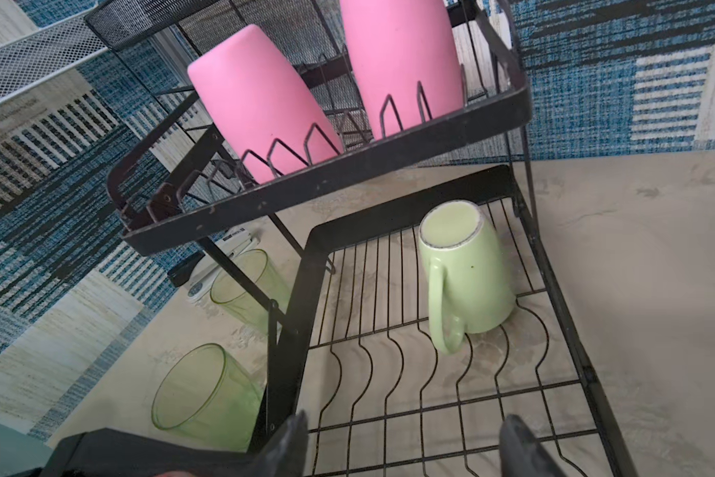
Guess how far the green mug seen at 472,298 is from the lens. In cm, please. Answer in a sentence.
It's 31.2 cm away.
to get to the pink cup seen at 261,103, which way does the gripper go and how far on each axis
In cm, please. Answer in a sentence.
10.2 cm left, 6.1 cm up and 19.4 cm forward to get there.
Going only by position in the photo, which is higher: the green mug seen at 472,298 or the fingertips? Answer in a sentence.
In the photo, the green mug seen at 472,298 appears higher than the fingertips.
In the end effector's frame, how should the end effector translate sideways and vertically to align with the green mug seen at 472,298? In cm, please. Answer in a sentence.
To line the gripper up with the green mug seen at 472,298 in its own frame, it should move 6.0 cm right and 9.3 cm down.
